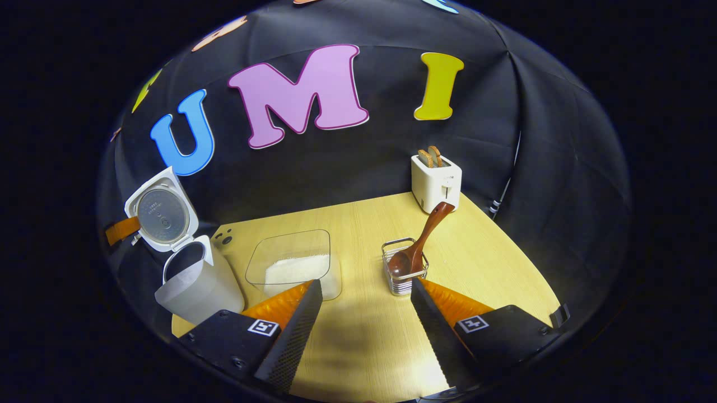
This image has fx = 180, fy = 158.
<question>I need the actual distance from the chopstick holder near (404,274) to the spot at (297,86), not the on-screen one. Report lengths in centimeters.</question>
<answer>About 55.9 centimeters, straight-line.</answer>
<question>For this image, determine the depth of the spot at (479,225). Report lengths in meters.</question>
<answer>Maybe 0.483 meters.</answer>
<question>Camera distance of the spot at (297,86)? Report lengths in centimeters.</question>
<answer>The depth is 34.9 centimeters.</answer>
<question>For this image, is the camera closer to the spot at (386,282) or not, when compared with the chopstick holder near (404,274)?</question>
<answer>no</answer>
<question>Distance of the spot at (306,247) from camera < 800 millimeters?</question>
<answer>yes</answer>
